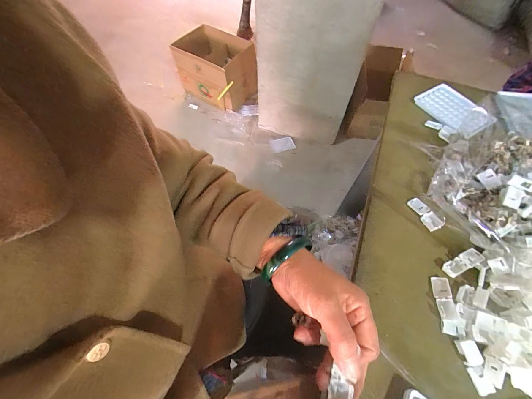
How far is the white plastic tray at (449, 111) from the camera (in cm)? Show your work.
Opposite edges: (417, 94), (477, 133)
True size ≈ 14.2 cm
Apparent size = √((477 - 417)² + (133 - 94)²) = 72 px
Focal length ≈ 240 px
Depth = focal length · true size / apparent size = 240 · 14.2 / 72 = 47.3 cm
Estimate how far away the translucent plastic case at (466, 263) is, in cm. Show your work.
Opposite edges: (444, 272), (481, 253)
True size ≈ 5.8 cm
Apparent size = √((481 - 444)² + (272 - 253)²) = 42 px
Depth = focal length · true size / apparent size = 240 · 5.8 / 42 = 33.1 cm
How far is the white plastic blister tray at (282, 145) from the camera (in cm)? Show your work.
Opposite edges: (270, 147), (293, 141)
True size ≈ 13.4 cm
Apparent size = √((293 - 270)² + (147 - 141)²) = 24 px
Depth = focal length · true size / apparent size = 240 · 13.4 / 24 = 134.0 cm
